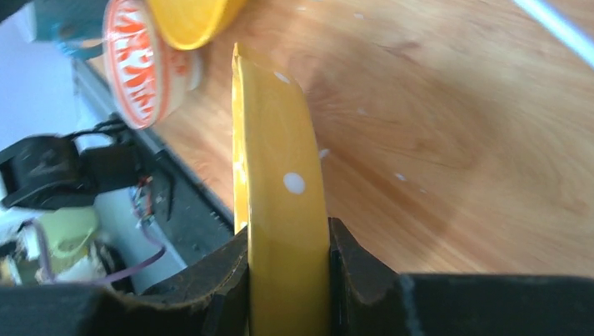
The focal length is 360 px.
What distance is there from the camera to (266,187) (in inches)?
3.88

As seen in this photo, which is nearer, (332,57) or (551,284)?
(551,284)

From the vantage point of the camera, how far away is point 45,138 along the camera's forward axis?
42.2cm

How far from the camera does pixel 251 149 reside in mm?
103

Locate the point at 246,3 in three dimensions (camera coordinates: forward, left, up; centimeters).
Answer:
(28.0, 3.9, 12.6)

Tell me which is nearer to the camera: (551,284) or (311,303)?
(551,284)

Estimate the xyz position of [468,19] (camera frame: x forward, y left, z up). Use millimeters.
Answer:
(163, -80, 69)

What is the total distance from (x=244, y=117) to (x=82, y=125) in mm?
754

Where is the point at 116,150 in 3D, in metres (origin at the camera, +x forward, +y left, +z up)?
(0.478, 0.236, 0.023)

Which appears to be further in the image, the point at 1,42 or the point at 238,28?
the point at 1,42

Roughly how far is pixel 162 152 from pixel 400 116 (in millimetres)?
346

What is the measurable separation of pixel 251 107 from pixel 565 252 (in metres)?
0.15

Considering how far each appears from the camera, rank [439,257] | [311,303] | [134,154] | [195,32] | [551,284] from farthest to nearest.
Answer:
[134,154] > [195,32] > [439,257] > [311,303] > [551,284]

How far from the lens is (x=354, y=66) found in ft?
0.71

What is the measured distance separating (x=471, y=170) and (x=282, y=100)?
111 millimetres

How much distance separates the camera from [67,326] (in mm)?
32

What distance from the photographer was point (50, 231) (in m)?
0.73

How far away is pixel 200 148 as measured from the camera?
383mm

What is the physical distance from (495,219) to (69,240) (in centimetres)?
82.5

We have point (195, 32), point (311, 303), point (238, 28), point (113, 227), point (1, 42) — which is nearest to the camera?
point (311, 303)

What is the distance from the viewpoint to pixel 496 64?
0.517 ft

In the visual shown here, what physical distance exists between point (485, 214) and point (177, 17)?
25.6cm

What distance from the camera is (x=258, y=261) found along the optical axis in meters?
0.09
